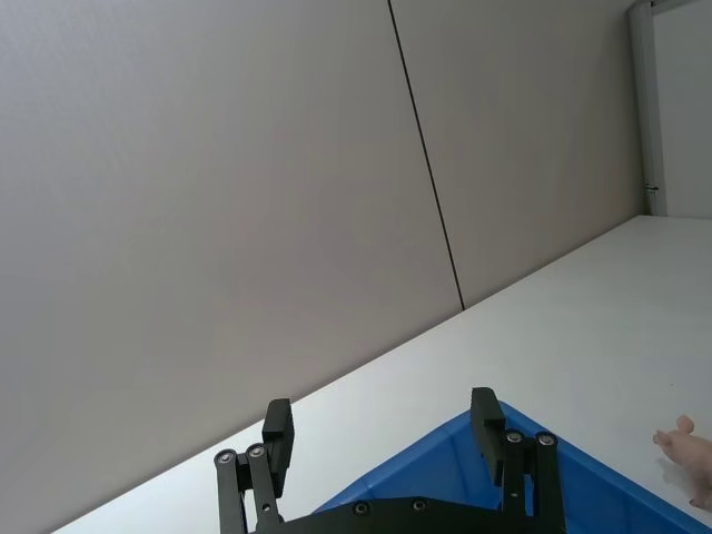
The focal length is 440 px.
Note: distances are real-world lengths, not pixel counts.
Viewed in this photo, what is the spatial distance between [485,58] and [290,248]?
382 mm

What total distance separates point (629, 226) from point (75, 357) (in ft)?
2.796

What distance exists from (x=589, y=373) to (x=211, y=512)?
1.311ft

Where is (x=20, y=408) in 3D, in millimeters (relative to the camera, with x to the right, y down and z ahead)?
(-331, 146, 426)

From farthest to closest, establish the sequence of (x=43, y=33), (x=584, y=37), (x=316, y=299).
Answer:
(x=584, y=37) → (x=316, y=299) → (x=43, y=33)

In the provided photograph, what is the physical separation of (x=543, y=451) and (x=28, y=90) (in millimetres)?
496

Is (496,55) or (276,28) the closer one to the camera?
(276,28)

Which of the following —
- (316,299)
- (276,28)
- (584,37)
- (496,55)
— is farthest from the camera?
(584,37)

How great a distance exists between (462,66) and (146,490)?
0.642 meters

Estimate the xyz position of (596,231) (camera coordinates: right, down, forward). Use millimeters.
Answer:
(421, -50, 769)

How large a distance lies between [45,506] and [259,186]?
0.404 m

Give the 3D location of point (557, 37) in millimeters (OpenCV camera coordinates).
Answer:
(303, -338, 659)

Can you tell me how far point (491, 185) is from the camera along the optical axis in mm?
650

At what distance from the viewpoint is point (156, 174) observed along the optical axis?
1.494 feet

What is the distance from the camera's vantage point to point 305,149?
521mm

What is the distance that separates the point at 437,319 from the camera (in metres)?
0.645

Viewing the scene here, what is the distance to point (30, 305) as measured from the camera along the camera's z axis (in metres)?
0.422

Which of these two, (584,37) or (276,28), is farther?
(584,37)

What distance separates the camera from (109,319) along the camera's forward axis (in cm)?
45.3

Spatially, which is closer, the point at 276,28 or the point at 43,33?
the point at 43,33

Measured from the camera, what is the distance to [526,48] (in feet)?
2.090

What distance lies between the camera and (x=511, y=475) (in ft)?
0.465

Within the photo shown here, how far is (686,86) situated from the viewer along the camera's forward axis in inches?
26.53
